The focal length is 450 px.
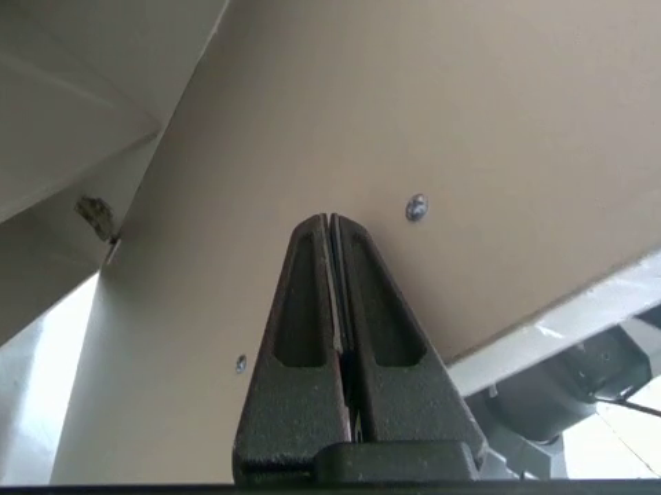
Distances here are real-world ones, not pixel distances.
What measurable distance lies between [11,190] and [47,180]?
0.030 metres

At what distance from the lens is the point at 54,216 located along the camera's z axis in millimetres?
589

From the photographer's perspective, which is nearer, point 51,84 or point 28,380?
point 51,84

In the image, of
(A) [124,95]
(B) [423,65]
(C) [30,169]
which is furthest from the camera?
(A) [124,95]

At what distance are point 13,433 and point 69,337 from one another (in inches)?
5.84

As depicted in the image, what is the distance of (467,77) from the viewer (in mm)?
137

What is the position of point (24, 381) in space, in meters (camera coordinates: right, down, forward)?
(-0.428, 0.188, 0.584)

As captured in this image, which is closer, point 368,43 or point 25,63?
point 368,43

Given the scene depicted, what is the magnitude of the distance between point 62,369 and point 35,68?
1.406 ft

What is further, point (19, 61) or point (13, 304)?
point (13, 304)

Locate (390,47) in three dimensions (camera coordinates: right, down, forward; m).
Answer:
(0.022, -0.077, 0.173)

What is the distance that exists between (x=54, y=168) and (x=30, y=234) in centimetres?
30.0

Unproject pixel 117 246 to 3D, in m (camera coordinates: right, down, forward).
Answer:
(-0.268, -0.001, 0.540)

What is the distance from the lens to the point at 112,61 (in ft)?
1.466

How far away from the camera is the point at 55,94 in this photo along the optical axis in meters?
0.400

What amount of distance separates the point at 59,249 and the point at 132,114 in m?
0.269

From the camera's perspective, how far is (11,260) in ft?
1.806

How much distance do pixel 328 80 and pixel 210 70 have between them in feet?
0.778

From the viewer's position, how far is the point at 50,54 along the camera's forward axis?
1.393 feet

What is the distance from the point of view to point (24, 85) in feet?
1.251

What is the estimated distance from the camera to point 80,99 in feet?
1.369

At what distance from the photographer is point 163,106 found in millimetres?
461

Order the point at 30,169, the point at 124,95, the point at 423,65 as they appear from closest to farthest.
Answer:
the point at 423,65, the point at 30,169, the point at 124,95
